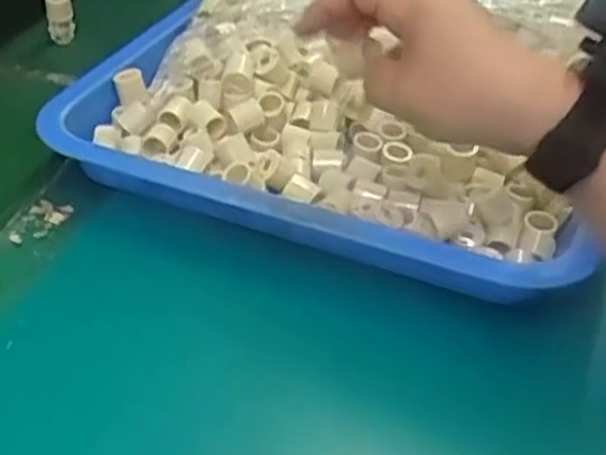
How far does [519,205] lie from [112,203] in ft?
0.789

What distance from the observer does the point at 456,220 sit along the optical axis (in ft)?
1.538

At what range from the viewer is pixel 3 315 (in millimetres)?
431

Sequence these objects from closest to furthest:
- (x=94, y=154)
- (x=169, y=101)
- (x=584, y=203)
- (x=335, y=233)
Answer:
(x=584, y=203) → (x=335, y=233) → (x=94, y=154) → (x=169, y=101)

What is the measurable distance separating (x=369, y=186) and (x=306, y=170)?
0.136ft

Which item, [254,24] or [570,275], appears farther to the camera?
[254,24]

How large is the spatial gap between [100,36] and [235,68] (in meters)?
0.230

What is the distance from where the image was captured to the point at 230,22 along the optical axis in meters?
0.575

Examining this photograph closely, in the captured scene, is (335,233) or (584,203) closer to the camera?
(584,203)

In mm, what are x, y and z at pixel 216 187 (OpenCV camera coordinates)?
(-48, -22, 468)

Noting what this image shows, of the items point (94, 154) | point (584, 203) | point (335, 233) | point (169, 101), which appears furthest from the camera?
point (169, 101)

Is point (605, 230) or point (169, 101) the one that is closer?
point (605, 230)

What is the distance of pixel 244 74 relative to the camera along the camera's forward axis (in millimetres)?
548

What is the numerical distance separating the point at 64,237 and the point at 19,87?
20.2cm

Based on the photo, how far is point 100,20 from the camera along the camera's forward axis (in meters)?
0.745

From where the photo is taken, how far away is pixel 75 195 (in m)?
0.520

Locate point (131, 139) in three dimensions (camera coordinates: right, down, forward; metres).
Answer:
(-0.109, -0.056, 0.532)

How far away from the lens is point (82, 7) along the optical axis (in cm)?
75.6

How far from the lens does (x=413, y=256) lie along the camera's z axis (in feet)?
1.428

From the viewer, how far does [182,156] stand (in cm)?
50.5

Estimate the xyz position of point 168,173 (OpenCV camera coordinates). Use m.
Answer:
(-0.076, -0.031, 0.477)

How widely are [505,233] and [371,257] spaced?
0.084 metres

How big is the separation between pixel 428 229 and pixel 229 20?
213 millimetres
